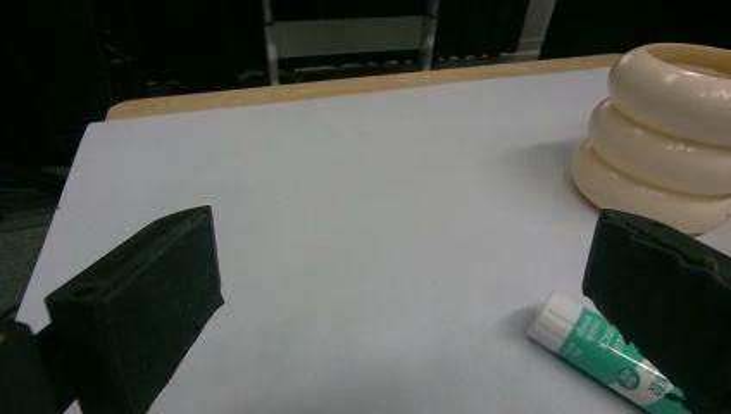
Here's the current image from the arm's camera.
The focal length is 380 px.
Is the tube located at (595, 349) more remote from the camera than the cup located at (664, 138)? no
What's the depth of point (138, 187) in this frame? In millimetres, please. approx. 264 millimetres
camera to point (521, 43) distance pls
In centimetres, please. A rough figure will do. approx. 264 centimetres
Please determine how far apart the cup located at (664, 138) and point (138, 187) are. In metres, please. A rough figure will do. approx. 0.34 metres
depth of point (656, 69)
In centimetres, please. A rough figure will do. approx. 22 centimetres
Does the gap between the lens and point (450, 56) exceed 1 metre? yes
